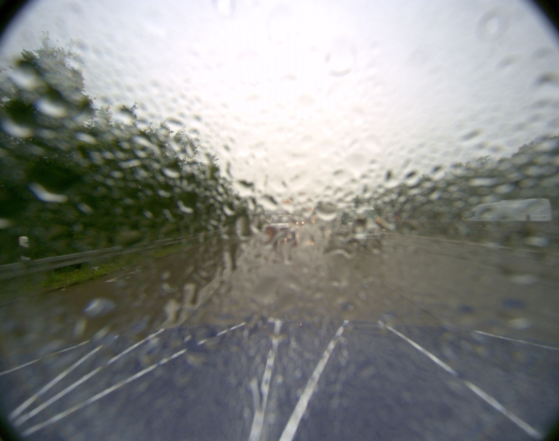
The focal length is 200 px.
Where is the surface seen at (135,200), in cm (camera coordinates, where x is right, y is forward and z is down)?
(-1045, 1411, -158)

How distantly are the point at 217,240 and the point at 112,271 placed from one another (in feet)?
31.5

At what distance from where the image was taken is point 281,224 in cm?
1529

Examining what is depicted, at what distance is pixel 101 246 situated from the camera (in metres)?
10.3

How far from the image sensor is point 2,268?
7.81 meters

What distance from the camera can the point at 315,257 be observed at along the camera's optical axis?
8.54 m

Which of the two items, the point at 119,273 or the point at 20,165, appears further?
the point at 20,165

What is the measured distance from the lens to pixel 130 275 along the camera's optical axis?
6.31 meters

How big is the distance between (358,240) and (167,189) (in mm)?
15197

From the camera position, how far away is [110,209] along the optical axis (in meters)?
12.3

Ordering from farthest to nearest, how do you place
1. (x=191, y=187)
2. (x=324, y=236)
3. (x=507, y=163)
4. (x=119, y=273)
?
(x=507, y=163), (x=191, y=187), (x=324, y=236), (x=119, y=273)

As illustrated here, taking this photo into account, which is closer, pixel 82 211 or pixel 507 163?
pixel 82 211

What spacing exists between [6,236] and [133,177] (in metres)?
8.99

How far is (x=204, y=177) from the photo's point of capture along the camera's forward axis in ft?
76.4

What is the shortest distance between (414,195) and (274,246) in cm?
6149

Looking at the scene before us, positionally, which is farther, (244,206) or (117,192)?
(244,206)

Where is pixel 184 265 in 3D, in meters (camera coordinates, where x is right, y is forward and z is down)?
(-3.69, 7.56, 1.66)

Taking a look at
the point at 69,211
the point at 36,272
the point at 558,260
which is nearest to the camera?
the point at 36,272

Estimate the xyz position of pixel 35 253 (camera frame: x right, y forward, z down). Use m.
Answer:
(-9.64, 7.74, 1.23)

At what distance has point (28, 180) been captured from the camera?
26.2 feet

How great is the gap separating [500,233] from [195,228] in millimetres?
23844

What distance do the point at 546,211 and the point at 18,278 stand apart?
2821 centimetres

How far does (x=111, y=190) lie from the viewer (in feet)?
35.0
